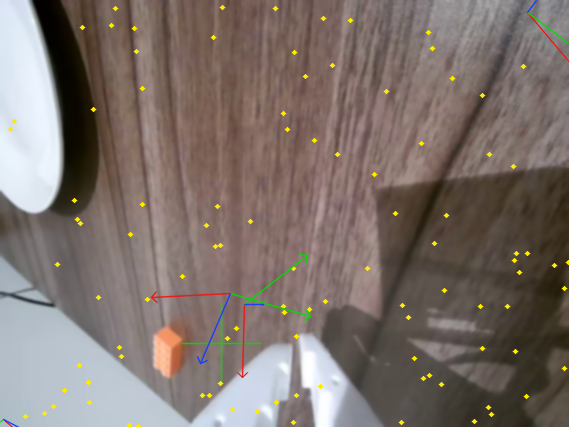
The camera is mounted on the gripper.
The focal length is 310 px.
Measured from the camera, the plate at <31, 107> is 8.7 inches away.
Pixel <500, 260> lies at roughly 3.5 inches from the camera.
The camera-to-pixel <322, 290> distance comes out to 5.1 inches.
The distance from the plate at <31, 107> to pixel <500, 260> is 11.2 inches.
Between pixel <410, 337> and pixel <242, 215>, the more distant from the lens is pixel <242, 215>.
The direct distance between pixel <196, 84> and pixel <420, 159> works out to 3.6 inches.
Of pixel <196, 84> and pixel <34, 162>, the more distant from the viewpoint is pixel <34, 162>.
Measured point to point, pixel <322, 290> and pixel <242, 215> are 1.9 inches apart.
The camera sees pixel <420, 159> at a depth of 3.6 inches.
